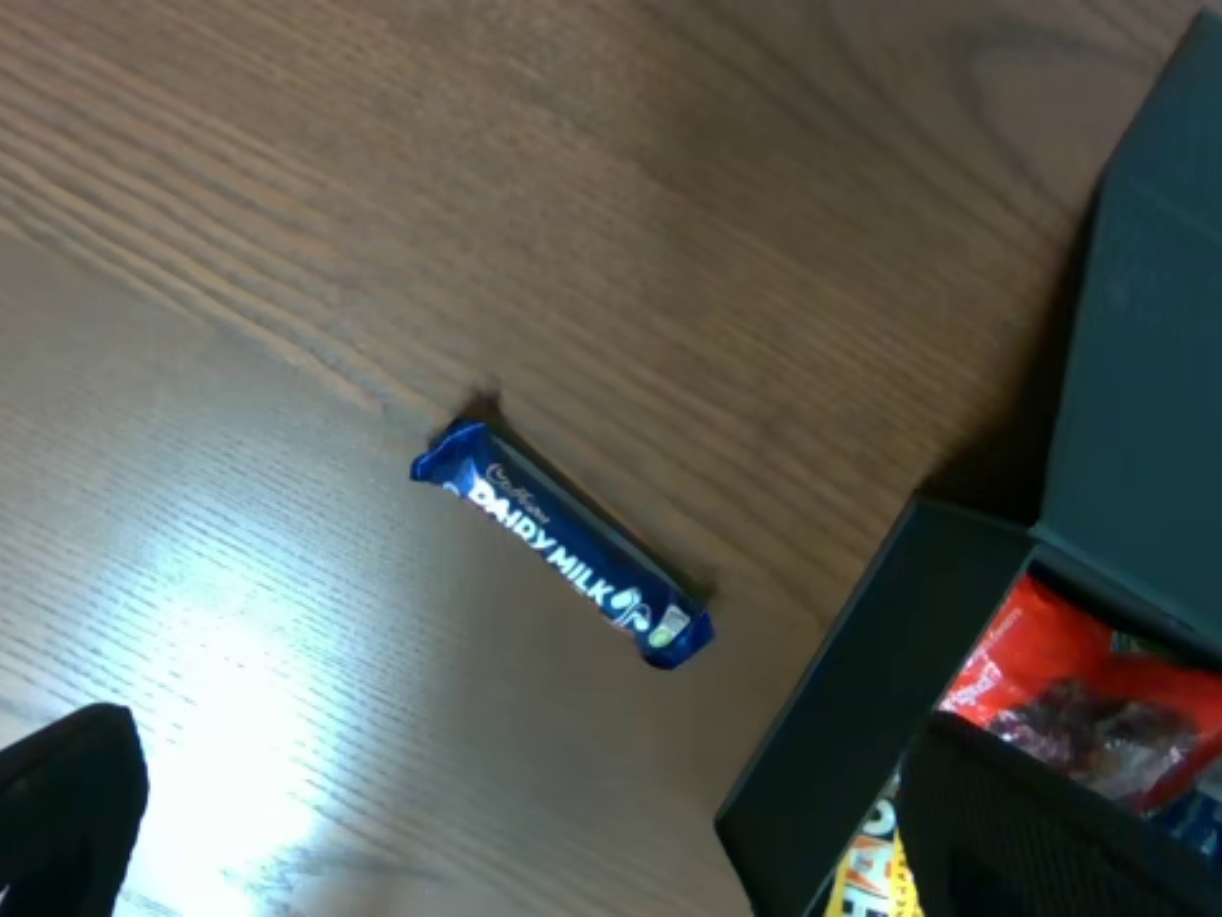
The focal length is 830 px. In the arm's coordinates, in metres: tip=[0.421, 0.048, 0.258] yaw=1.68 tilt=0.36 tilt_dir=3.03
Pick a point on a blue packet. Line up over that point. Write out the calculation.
Blue packet: pixel (472, 462)
Spot straight below the gripper: (462, 481)
Gap right in the picture ≈ 0.004 m
Gap up in the picture ≈ 0.008 m
Picture right, in the arm's axes = (cos(yaw), sin(yaw)) = (cos(1.68), sin(1.68)) = (-0.109, 0.994)
Picture up, in the arm's axes = (-sin(yaw), cos(yaw)) = (-0.994, -0.109)
Move = gap right × picture right + gap up × picture up = 0.004 × (-0.109, 0.994) + 0.008 × (-0.994, -0.109) = (-0.008, 0.003) m
New position = tip + move = (0.421, 0.048) + (-0.008, 0.003) = (0.413, 0.051) m
Distance to move = √((-0.008)² + 0.003²) = 0.009 m
Lined up already (within 0.02 m)? 0.009 < 0.02, so yes
